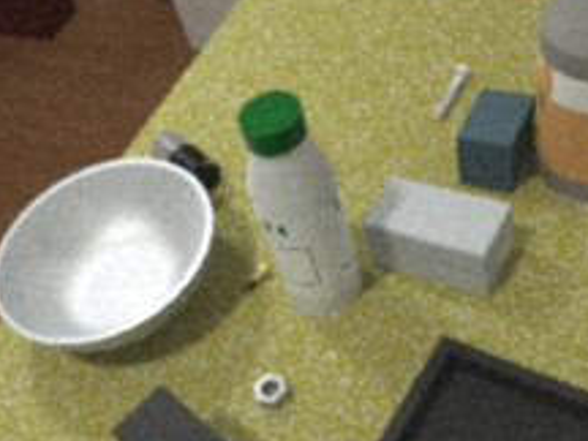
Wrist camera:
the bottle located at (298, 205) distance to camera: 0.368m
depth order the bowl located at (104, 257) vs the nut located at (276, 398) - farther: The bowl
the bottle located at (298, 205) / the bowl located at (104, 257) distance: 0.184m
